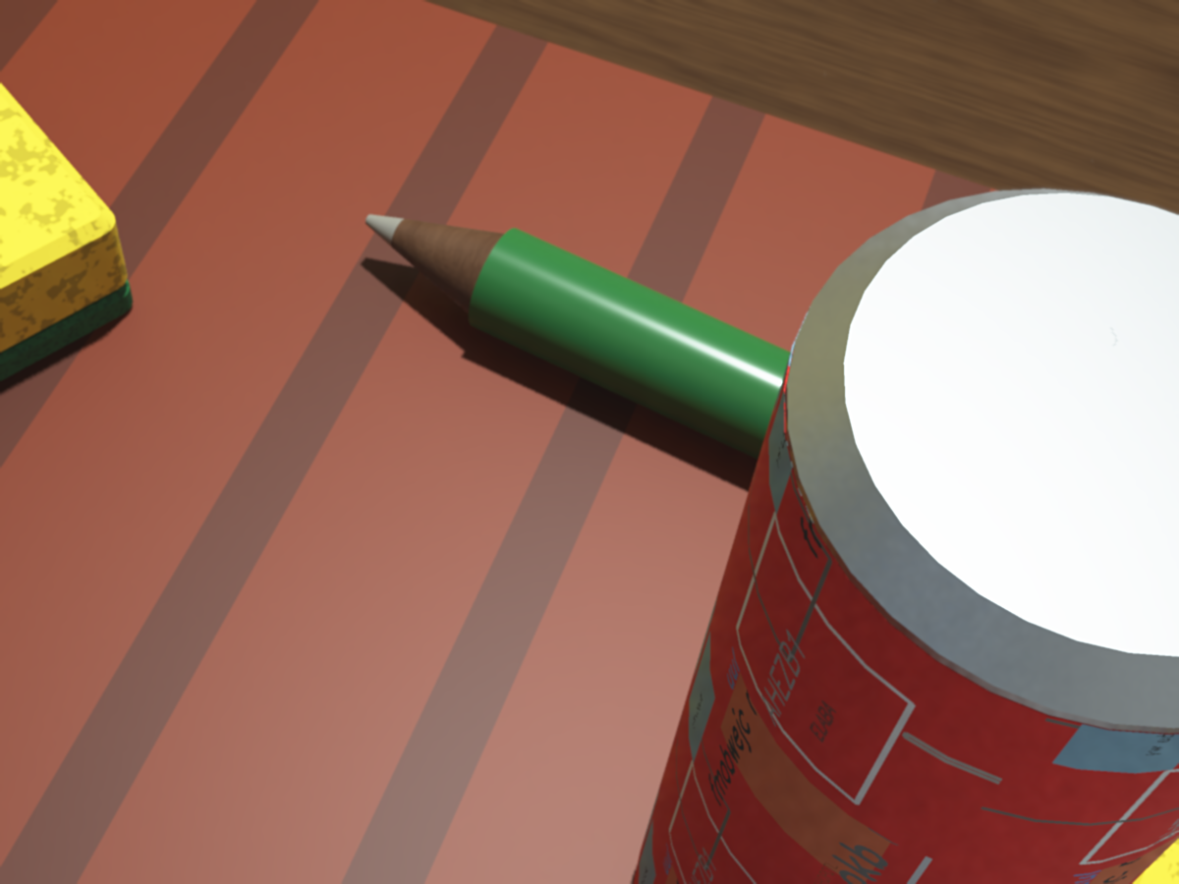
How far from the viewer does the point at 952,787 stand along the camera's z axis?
14.7cm

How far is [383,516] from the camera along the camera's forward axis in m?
0.285

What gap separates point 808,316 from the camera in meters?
0.149

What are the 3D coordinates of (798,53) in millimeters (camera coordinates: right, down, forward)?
(147, -273, 1233)

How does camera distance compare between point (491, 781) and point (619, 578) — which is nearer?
point (491, 781)

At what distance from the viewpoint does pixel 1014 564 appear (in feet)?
0.437

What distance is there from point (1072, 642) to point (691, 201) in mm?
207

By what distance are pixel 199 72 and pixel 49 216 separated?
0.211 ft

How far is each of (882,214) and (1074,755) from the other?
205mm

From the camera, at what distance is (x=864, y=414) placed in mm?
140

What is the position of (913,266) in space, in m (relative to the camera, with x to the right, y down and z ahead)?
(0.027, -0.015, 0.148)

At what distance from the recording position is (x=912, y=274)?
0.148m

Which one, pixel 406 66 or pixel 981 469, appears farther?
pixel 406 66

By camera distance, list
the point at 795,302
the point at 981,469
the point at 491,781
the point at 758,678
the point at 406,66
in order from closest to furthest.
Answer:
the point at 981,469 → the point at 758,678 → the point at 491,781 → the point at 795,302 → the point at 406,66

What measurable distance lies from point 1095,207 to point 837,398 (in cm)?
3.2

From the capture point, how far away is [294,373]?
299 mm

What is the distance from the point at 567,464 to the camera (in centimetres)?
29.4

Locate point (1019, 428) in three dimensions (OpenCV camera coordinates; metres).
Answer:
(0.034, -0.001, 0.140)

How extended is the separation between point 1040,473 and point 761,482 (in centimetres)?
2.6

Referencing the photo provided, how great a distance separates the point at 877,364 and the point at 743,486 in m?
0.152

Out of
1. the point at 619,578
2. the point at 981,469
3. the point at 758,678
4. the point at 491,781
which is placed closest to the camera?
the point at 981,469

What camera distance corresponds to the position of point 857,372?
142 millimetres

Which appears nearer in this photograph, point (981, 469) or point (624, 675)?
point (981, 469)
